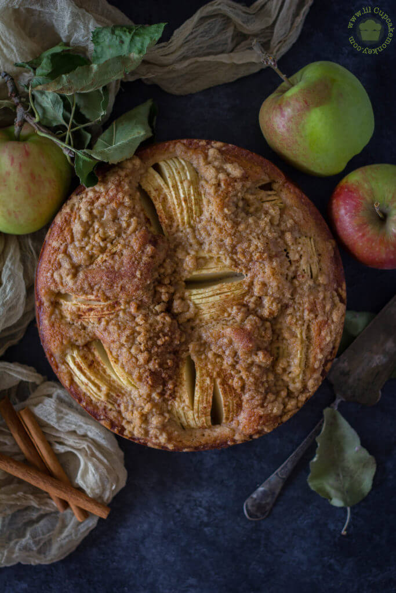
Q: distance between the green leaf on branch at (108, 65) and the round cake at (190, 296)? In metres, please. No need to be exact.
0.16 m
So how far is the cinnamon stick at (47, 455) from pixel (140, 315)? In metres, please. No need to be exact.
0.15 m
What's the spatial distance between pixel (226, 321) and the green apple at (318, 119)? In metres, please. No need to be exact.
0.15 m
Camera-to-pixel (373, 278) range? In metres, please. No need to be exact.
0.53 m
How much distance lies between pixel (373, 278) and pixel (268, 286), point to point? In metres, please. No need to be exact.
0.12 m
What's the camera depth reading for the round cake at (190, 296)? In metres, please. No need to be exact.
0.45 m
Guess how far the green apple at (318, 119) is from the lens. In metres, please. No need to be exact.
0.45 m
